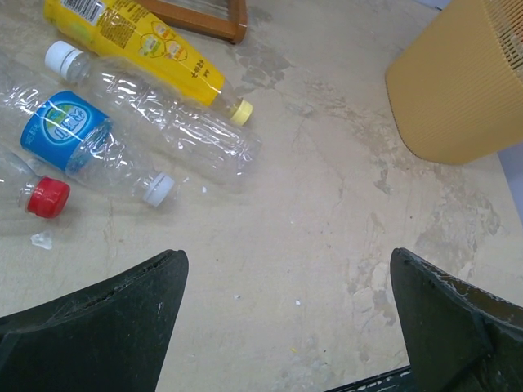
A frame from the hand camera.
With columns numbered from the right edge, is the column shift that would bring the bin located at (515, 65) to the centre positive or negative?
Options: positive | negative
positive
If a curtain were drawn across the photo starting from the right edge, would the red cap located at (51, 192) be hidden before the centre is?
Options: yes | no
no
